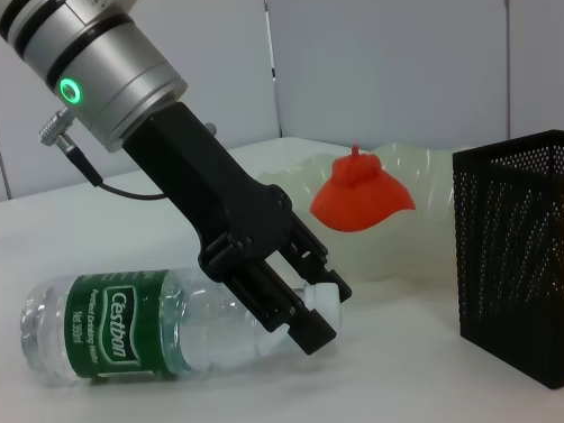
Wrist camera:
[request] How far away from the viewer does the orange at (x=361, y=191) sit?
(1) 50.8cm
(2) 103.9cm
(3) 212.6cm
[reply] 1
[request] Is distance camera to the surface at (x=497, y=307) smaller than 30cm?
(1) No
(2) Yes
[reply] 1
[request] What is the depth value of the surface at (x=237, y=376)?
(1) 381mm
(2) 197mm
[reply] 1
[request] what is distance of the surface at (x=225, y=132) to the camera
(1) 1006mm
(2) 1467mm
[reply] 1
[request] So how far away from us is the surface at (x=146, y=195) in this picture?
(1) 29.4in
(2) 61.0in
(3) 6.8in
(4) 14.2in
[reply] 1
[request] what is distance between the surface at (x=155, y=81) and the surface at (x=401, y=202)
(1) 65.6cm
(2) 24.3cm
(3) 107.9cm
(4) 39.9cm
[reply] 2
